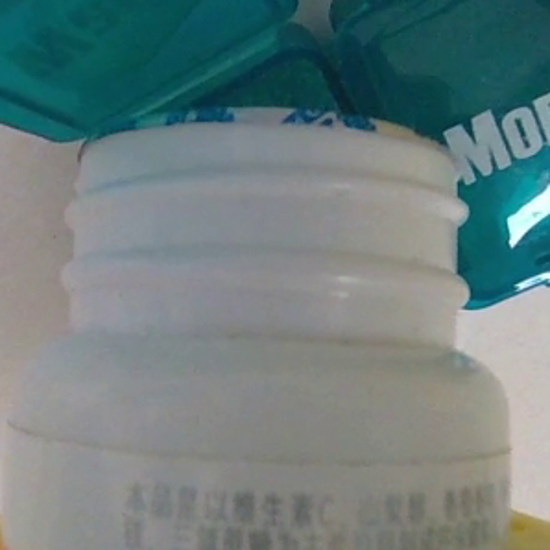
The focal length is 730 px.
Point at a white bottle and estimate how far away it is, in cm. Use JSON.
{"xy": [255, 478], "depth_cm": 5.7}
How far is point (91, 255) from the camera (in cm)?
6.9
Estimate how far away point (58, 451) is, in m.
0.063
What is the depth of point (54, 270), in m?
0.112
